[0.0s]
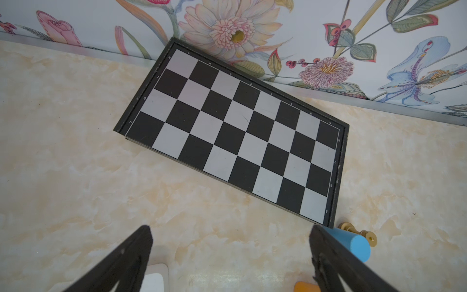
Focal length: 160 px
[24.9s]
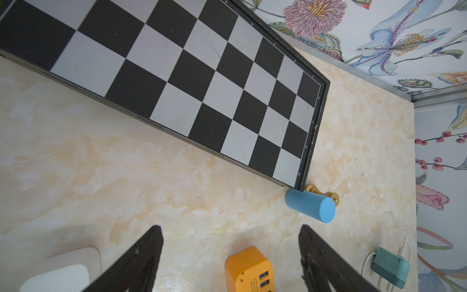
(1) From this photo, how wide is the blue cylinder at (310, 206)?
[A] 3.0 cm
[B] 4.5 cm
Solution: [A]
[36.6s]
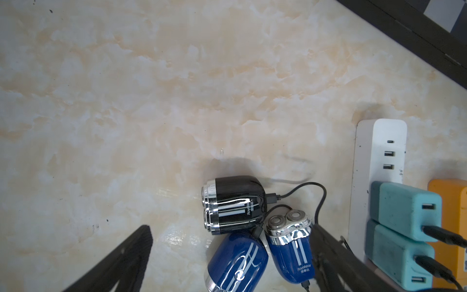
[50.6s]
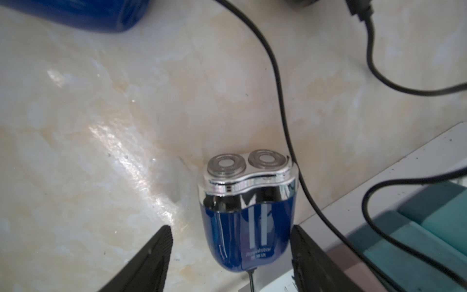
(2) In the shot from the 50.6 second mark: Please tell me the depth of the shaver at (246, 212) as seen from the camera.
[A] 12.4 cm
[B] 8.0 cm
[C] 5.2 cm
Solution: [B]
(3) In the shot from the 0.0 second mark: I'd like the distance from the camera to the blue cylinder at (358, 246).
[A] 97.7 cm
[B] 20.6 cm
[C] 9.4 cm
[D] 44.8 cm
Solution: [B]
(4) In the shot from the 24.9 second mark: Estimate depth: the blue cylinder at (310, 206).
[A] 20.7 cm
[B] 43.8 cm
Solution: [A]
